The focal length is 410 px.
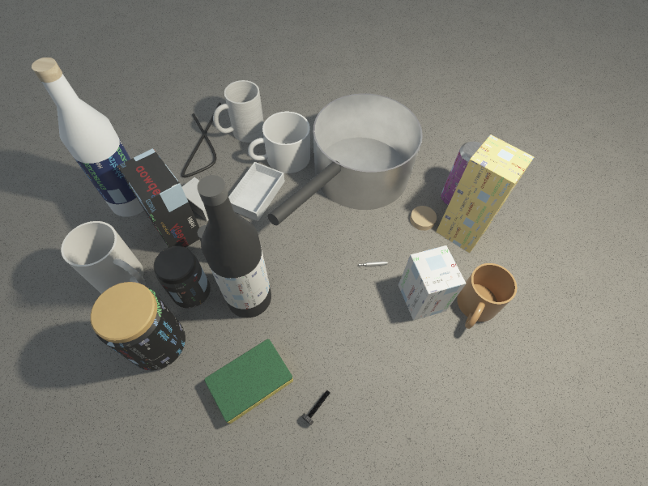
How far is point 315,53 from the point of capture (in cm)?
105.3

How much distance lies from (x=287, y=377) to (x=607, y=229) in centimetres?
66.2

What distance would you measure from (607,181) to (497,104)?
0.290 meters

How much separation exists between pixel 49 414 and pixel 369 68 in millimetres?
956

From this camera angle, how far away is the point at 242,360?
0.625 metres

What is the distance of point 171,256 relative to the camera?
2.047 feet

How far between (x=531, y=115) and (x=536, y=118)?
0.044 feet

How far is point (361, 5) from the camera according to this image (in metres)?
1.170

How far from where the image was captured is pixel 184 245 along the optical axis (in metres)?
0.747

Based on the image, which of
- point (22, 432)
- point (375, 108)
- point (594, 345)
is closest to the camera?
point (22, 432)

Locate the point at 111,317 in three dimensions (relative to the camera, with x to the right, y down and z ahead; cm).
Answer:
(-27.4, 9.6, 53.2)

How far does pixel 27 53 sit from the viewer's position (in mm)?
1033

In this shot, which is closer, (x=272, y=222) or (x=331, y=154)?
(x=272, y=222)

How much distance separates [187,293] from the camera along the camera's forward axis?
644 millimetres

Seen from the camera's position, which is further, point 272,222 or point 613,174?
point 613,174

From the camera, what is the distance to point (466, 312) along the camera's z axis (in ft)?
2.260

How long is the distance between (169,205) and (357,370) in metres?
0.393

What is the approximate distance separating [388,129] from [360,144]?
6.7cm

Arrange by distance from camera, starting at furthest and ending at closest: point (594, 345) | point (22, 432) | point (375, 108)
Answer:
1. point (375, 108)
2. point (594, 345)
3. point (22, 432)

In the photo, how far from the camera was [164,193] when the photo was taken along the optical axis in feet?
2.059

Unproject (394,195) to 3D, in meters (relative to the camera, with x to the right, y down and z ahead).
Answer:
(0.137, -0.091, 0.796)

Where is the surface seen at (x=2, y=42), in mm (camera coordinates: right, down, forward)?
(-820, -512, 1055)

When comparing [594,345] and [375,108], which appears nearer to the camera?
[594,345]
